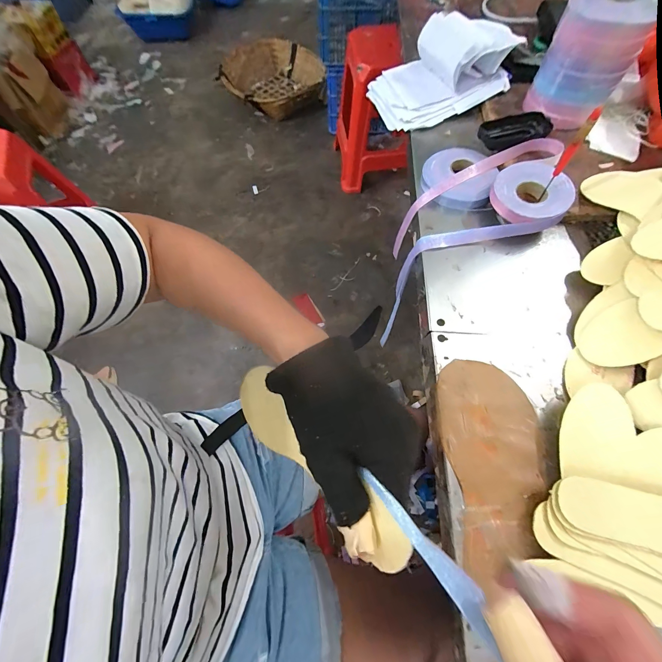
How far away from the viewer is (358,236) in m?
1.337

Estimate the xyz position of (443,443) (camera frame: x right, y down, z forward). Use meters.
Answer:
(0.121, 0.122, 0.318)

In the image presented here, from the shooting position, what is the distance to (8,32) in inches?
58.50

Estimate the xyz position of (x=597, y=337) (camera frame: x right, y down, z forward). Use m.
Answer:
(0.315, 0.008, 0.347)

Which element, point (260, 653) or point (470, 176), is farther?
point (470, 176)

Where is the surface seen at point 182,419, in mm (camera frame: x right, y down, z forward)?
(-196, 117, 388)

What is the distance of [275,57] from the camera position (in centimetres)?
180.8

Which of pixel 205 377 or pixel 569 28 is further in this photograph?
pixel 205 377

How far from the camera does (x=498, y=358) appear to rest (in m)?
0.356

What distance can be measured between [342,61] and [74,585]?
5.819 ft

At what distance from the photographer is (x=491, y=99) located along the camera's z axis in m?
0.536

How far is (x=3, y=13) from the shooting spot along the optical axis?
1508 millimetres

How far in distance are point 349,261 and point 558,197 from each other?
92.6cm

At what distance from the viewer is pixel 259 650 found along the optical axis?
33.2 cm

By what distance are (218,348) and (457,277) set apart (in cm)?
94.4

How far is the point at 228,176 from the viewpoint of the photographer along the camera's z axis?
1.619 metres

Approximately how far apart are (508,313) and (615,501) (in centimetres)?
21.2

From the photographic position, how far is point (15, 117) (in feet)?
5.063

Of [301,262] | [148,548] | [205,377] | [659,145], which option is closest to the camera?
[148,548]

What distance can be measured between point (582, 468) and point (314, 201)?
4.788 feet

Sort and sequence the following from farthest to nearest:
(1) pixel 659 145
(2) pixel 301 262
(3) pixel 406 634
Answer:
(2) pixel 301 262
(1) pixel 659 145
(3) pixel 406 634

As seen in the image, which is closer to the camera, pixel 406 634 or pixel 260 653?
pixel 260 653

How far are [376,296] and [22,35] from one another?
2.227m
